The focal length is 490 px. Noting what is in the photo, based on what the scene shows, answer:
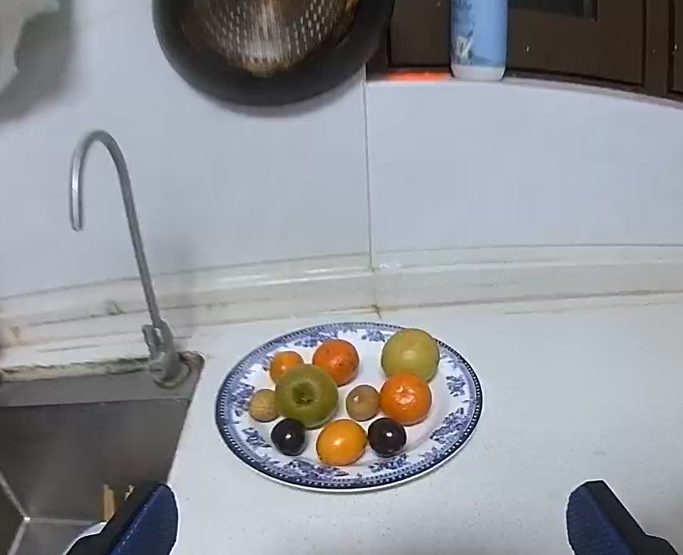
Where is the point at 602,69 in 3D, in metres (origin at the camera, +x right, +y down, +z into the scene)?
(0.313, -0.270, 0.507)

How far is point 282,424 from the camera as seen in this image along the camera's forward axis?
13.42 inches

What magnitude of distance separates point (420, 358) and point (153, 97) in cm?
36.2

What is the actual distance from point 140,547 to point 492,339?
0.43 metres

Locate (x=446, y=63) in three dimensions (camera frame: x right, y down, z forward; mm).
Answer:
(113, -243, 506)

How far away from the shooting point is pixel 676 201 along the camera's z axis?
1.670ft

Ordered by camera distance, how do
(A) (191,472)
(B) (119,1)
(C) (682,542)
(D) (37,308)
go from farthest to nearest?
(D) (37,308) > (B) (119,1) > (A) (191,472) > (C) (682,542)

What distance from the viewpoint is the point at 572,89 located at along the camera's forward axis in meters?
0.47

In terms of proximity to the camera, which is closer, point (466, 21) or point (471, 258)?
point (466, 21)

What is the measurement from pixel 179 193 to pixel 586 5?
52.5cm

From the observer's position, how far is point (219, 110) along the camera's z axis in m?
0.46

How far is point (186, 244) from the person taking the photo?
517mm

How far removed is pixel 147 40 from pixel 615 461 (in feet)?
1.83

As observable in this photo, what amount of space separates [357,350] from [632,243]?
37.3 centimetres

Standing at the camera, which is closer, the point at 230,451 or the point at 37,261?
the point at 230,451

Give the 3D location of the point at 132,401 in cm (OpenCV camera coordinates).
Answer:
(-21.0, 11.7, 44.4)

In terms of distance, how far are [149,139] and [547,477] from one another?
0.47 metres

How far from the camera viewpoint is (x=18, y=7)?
12.93 inches

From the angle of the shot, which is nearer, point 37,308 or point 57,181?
point 57,181

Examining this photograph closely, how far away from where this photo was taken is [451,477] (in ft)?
1.01

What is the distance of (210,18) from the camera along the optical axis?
1.266ft

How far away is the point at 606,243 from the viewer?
532mm

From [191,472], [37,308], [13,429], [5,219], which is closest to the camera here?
[191,472]
